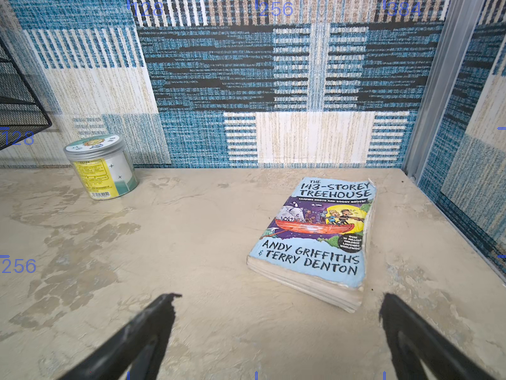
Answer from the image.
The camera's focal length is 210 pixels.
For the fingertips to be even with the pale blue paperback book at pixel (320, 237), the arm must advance 15 centimeters.
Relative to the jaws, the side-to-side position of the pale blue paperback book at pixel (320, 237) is 5 centimeters to the right.
